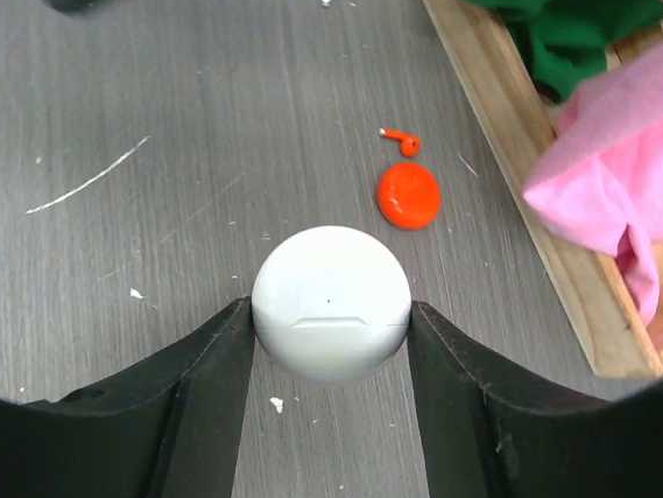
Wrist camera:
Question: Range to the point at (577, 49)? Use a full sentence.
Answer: The point at (577, 49) has a depth from the camera of 41.8 cm.

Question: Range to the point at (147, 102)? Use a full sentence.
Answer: The point at (147, 102) has a depth from the camera of 28.9 cm.

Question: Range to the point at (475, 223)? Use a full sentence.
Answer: The point at (475, 223) has a depth from the camera of 36.9 cm.

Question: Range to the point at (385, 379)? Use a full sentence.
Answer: The point at (385, 379) has a depth from the camera of 31.1 cm.

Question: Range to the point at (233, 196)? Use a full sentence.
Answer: The point at (233, 196) has a depth from the camera of 29.7 cm.

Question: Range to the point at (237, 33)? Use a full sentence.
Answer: The point at (237, 33) has a depth from the camera of 32.2 cm.

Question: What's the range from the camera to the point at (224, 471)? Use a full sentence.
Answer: Measured from the camera, the point at (224, 471) is 10.9 cm away.

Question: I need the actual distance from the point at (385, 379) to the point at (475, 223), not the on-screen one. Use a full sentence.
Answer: The Euclidean distance from the point at (385, 379) to the point at (475, 223) measures 14.8 cm.

